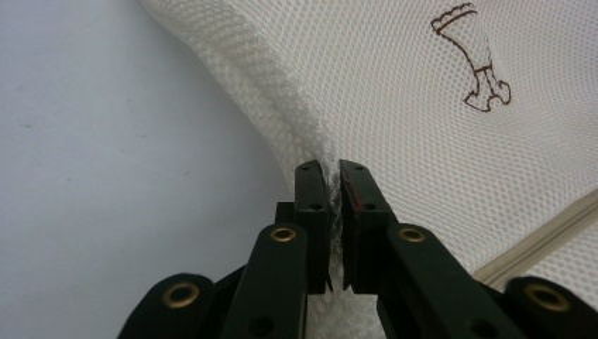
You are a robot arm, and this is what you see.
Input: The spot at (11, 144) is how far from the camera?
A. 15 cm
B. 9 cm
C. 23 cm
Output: A.
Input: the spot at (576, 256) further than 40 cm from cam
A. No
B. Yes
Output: A.
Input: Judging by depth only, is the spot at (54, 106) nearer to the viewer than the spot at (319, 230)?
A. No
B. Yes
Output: A.
